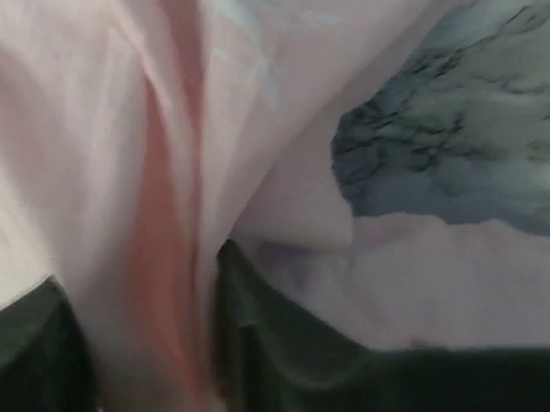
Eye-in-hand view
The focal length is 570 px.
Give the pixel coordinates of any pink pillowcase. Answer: column 151, row 186
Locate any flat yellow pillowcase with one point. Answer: Not in frame
